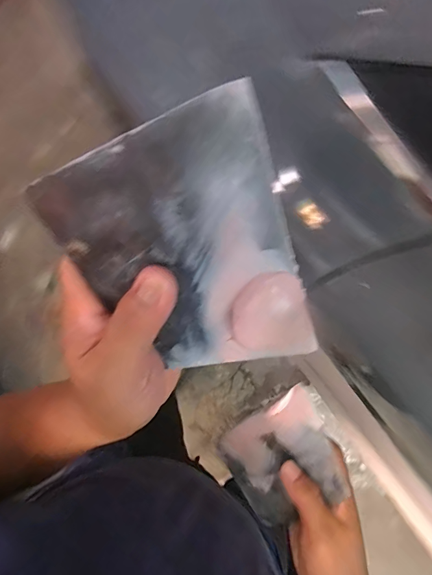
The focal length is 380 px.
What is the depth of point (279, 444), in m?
0.354
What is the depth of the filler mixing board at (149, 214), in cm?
17.4
